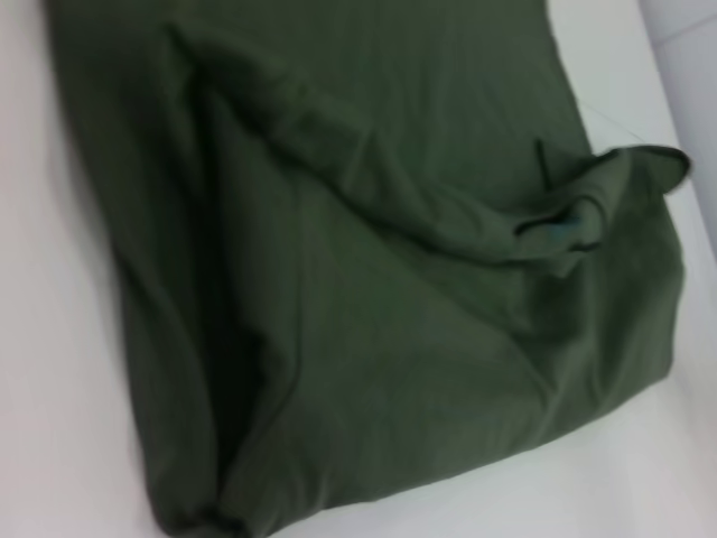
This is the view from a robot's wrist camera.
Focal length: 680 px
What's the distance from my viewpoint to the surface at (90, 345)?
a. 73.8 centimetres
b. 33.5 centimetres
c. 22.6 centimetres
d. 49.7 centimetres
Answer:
c
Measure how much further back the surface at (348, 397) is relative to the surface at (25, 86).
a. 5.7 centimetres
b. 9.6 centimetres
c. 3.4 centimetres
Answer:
a
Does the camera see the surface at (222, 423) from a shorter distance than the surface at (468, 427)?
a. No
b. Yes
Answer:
b
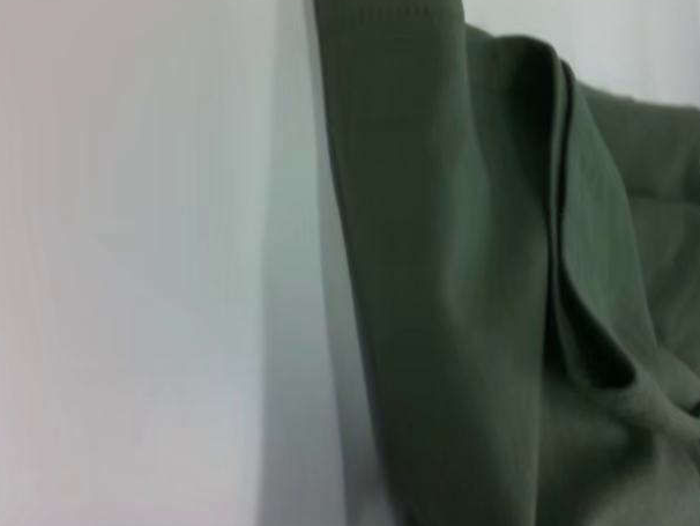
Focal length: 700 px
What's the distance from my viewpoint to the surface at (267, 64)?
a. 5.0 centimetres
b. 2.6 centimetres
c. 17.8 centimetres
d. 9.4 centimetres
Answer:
c
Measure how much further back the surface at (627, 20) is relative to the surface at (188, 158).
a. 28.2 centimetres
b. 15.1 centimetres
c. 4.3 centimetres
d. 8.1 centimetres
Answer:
a
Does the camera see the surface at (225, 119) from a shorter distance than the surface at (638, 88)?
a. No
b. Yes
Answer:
b
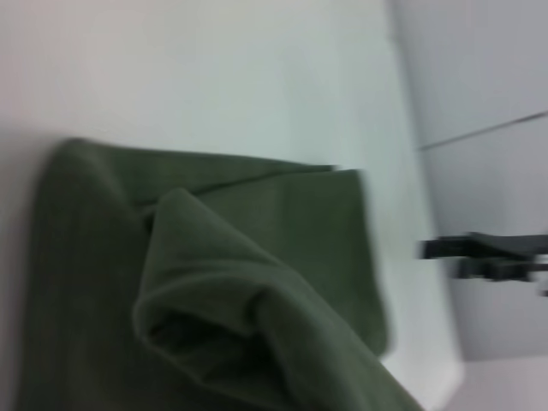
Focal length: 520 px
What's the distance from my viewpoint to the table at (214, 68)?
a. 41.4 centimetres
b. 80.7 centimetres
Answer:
a
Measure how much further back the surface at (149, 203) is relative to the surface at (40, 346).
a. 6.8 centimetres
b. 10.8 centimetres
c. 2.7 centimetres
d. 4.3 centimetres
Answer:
a
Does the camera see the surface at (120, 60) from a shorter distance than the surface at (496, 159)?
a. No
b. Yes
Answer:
b
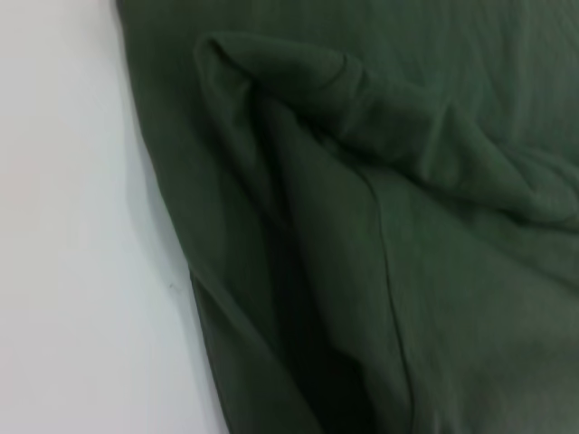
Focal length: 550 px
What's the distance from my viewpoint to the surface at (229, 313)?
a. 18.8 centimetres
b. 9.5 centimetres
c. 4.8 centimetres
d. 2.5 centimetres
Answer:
a
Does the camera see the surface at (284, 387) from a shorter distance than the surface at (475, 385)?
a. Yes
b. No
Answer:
a
